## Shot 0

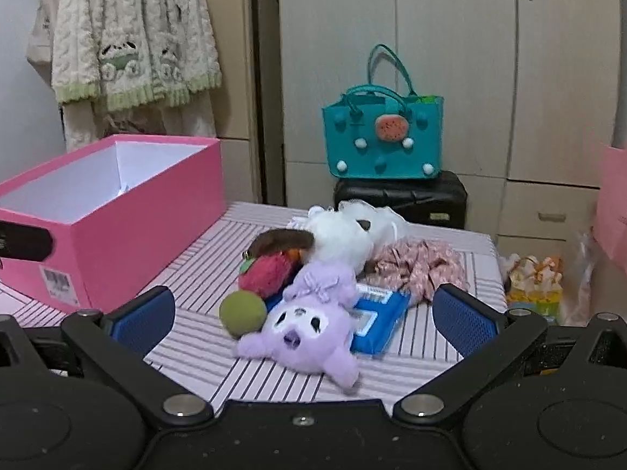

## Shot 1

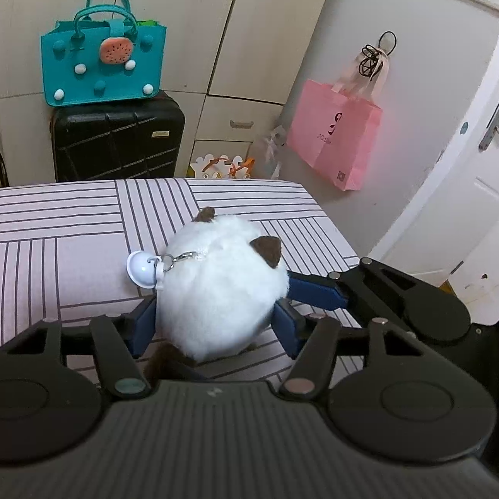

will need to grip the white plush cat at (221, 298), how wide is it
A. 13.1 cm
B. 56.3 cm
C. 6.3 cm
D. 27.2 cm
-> C.
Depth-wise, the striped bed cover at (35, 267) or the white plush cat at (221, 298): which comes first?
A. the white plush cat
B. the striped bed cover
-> A.
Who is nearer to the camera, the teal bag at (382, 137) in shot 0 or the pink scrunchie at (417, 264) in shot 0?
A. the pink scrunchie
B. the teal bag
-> A.
